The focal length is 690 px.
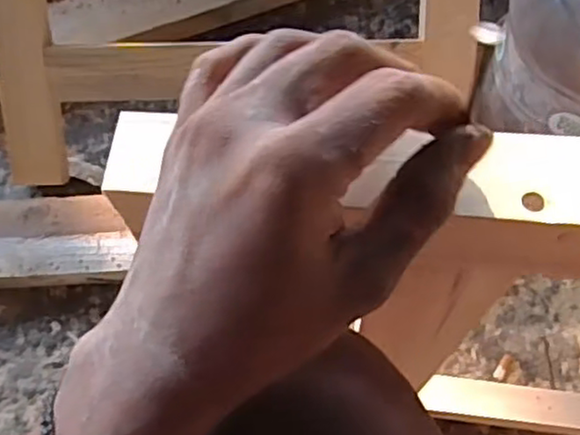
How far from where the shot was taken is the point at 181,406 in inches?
8.30

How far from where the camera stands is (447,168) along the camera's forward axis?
8.42 inches

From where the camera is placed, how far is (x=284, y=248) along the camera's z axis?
191 mm

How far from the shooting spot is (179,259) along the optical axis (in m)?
0.201

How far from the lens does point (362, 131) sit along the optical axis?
0.620 feet

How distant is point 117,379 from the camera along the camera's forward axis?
0.213 meters

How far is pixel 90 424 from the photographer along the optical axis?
0.215 metres

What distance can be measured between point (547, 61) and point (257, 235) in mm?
566

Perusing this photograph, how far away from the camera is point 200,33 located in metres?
0.930

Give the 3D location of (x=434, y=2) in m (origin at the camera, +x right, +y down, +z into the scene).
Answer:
(0.159, -0.238, 0.755)

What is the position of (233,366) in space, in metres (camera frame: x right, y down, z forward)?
(-0.017, 0.045, 0.208)

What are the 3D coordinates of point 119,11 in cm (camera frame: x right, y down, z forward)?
(-23.2, -28.0, 92.5)

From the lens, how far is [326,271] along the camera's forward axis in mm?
199
